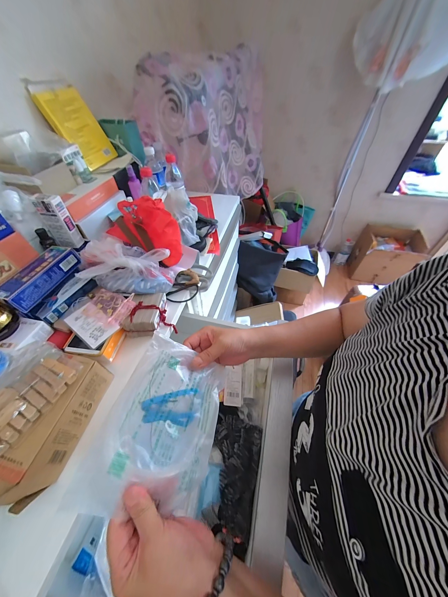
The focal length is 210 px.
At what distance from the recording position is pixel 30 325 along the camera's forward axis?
1.283 feet

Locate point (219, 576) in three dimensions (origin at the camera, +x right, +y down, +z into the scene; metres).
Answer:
(-0.004, 0.254, 0.190)

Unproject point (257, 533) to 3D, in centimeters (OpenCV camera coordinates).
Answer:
(4.9, 34.5, 30.5)

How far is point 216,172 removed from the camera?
34.06 inches

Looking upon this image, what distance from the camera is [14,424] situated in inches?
11.20

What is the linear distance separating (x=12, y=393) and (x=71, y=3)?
3.400 ft

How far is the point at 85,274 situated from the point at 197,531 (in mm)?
434

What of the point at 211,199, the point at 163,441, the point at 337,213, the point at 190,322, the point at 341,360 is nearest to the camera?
the point at 163,441

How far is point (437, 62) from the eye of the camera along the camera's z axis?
0.906 m

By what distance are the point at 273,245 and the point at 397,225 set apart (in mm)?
1158

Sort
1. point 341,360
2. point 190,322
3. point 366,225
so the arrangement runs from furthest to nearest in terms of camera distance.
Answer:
point 366,225 > point 190,322 > point 341,360

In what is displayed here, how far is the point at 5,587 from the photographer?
247mm

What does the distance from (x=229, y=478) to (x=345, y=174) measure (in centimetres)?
169.4

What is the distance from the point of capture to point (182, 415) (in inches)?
10.85

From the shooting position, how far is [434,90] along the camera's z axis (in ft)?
3.546

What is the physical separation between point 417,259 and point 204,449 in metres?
2.124

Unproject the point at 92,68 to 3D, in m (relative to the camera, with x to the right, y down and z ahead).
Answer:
(-0.462, -0.806, 0.728)

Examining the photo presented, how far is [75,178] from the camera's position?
0.554 meters

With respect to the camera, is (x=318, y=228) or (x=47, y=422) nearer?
(x=47, y=422)

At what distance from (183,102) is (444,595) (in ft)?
3.165

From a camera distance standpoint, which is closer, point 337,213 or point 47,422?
point 47,422

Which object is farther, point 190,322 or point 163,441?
point 190,322

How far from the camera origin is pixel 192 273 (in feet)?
1.884
